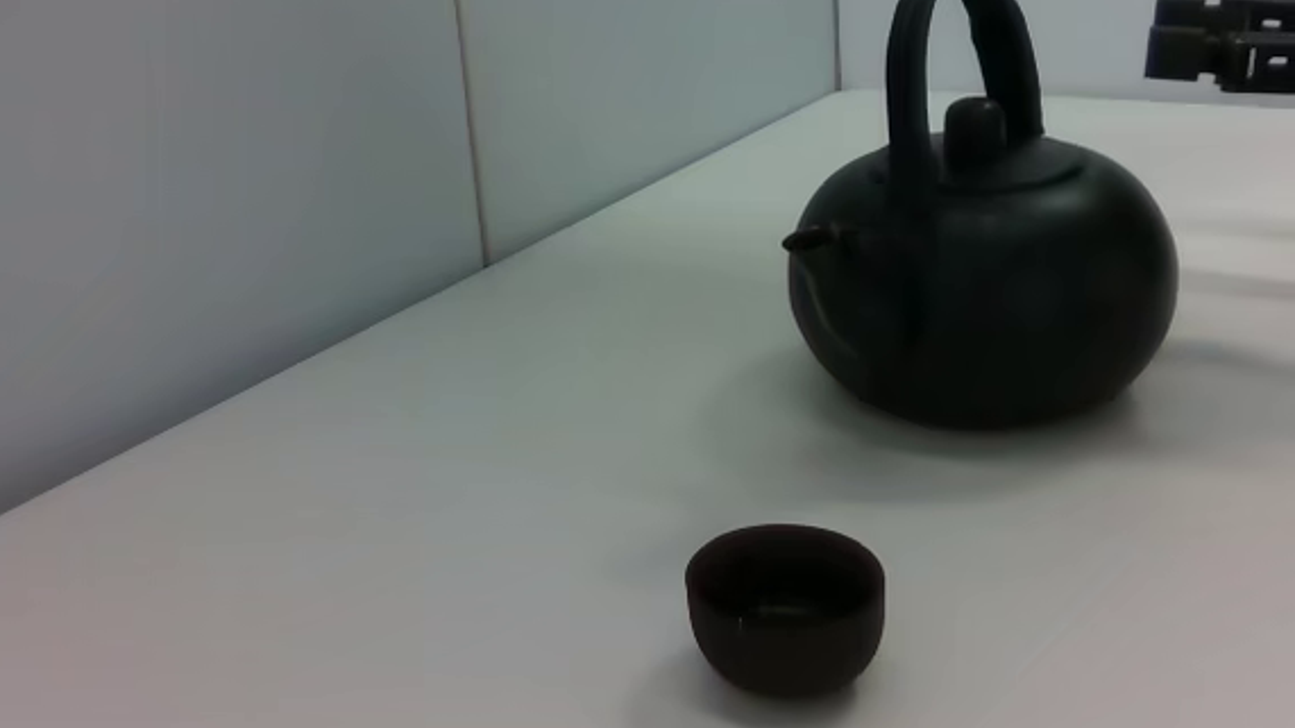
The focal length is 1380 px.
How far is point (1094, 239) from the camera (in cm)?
46.1
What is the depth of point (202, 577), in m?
0.45
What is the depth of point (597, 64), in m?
0.77
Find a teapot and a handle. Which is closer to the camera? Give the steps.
Teapot: pixel (985, 268), depth: about 45.6 cm
Handle: pixel (1001, 26), depth: about 51.4 cm
Compare the depths: 45.6 < 51.4
Closer: teapot
